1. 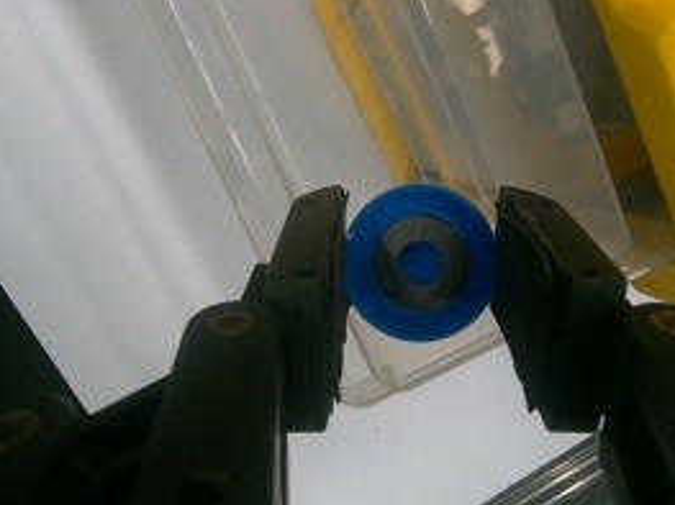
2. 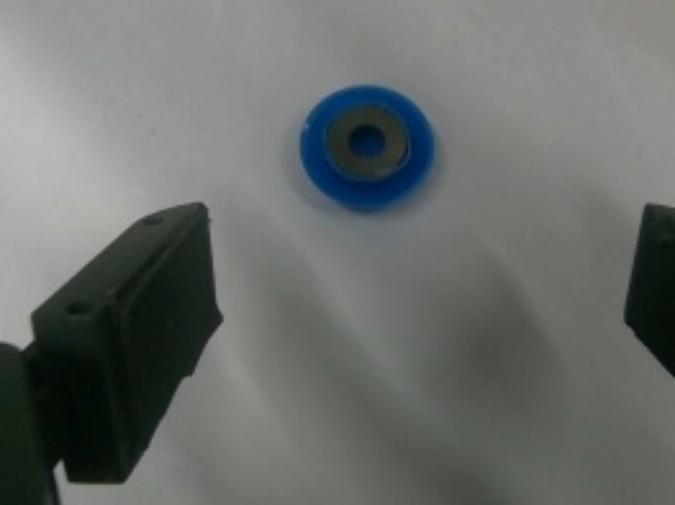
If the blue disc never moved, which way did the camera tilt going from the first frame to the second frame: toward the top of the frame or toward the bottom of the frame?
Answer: toward the bottom of the frame
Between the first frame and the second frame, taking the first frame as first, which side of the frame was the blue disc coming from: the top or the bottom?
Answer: the bottom
